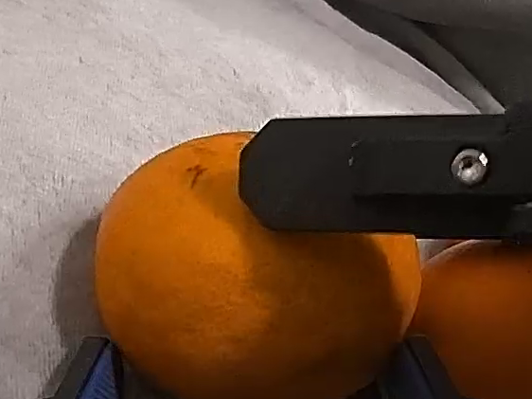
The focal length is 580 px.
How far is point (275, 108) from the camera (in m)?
0.22
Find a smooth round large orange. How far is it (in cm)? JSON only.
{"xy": [246, 318], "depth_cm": 9.8}
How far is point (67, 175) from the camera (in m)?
0.15
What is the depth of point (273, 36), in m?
0.25
